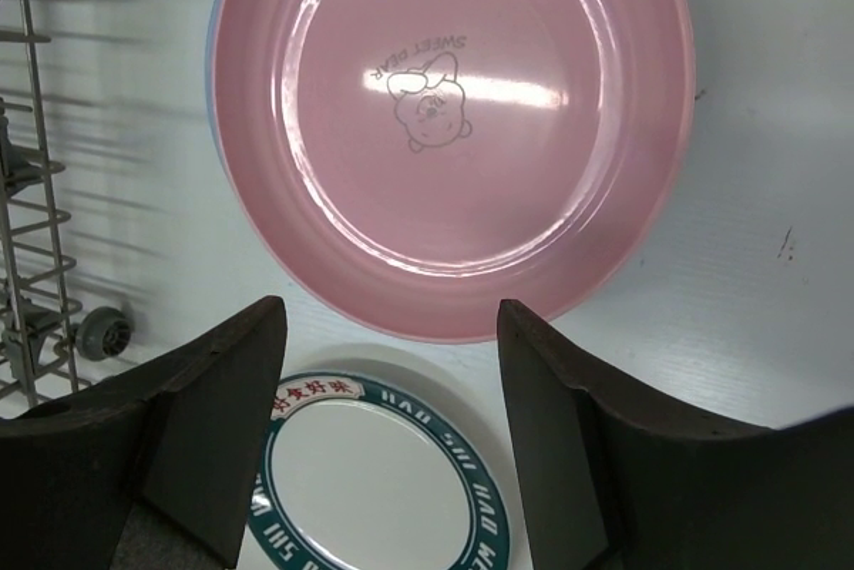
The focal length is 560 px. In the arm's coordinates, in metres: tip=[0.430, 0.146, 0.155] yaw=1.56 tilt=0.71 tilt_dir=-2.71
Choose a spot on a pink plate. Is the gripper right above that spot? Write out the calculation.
Pink plate: pixel (456, 101)
Going straight down, the gripper lands at: (486, 225)
Offset right in the image ≈ -0.015 m
Offset up in the image ≈ 0.053 m
Image right, in the arm's axes = (cos(yaw), sin(yaw)) = (cos(1.56), sin(1.56)) = (0.011, 1.000)
Image up, in the arm's axes = (-sin(yaw), cos(yaw)) = (-1.000, 0.011)
Move = offset right × image right + offset up × image up = -0.015 × (0.011, 1.000) + 0.053 × (-1.000, 0.011) = (-0.053, -0.014) m
Target = tip + move = (0.430, 0.146) + (-0.053, -0.014) = (0.377, 0.132) m
Distance to move = √((-0.053)² + (-0.014)²) = 0.055 m
Lined up (within 0.02 m)? 0.055 ≥ 0.02, so no
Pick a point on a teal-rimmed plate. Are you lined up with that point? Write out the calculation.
Teal-rimmed plate: pixel (370, 499)
Going straight down, the gripper lands at: (486, 225)
Offset right in the image ≈ -0.072 m
Offset up in the image ≈ -0.182 m
Image right, in the arm's axes = (cos(yaw), sin(yaw)) = (cos(1.56), sin(1.56)) = (0.011, 1.000)
Image up, in the arm's axes = (-sin(yaw), cos(yaw)) = (-1.000, 0.011)
Move = offset right × image right + offset up × image up = -0.072 × (0.011, 1.000) + (-0.182) × (-1.000, 0.011) = (0.181, -0.074) m
Target = tip + move = (0.430, 0.146) + (0.181, -0.074) = (0.611, 0.072) m
Distance to move = √(0.181² + (-0.074)²) = 0.196 m
Lined up (within 0.02 m)? 0.196 ≥ 0.02, so no
